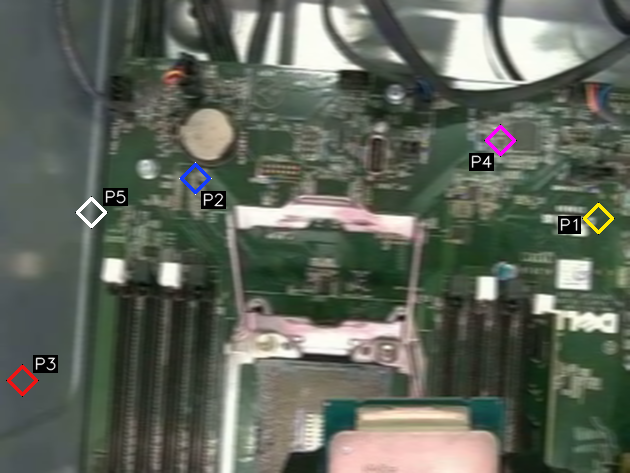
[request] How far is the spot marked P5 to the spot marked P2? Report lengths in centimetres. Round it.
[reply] approx 4cm
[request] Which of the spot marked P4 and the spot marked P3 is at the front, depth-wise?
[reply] The nearer one is the spot marked P3.
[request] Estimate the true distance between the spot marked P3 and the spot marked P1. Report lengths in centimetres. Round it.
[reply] Looks like 21cm.
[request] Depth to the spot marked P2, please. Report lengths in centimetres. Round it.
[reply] Around 25cm.
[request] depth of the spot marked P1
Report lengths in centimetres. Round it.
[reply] The camera is 23cm from the spot marked P1.
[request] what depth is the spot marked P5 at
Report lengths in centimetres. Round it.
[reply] The depth is 24cm.
